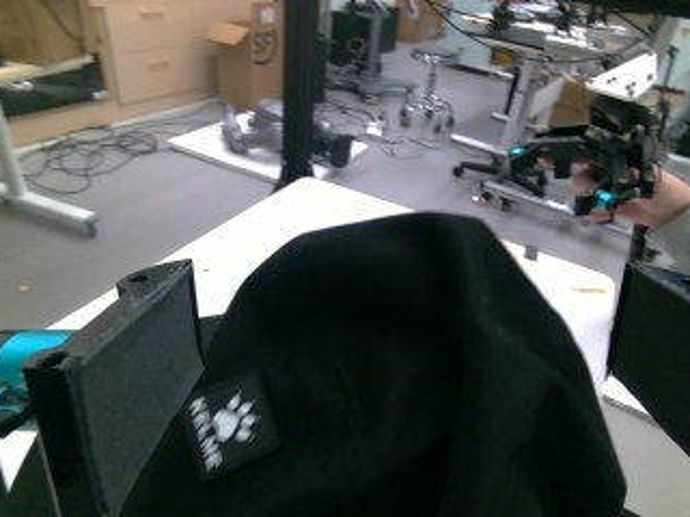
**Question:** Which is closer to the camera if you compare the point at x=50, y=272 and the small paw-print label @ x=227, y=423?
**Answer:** the small paw-print label @ x=227, y=423

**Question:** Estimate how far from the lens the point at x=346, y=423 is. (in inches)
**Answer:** about 6.3 inches

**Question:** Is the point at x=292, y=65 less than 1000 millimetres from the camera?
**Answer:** no

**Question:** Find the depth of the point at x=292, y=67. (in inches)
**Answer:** about 59.0 inches

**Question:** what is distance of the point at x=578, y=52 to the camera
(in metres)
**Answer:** about 1.757 metres

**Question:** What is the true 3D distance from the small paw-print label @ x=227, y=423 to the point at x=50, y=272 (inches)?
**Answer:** about 68.5 inches

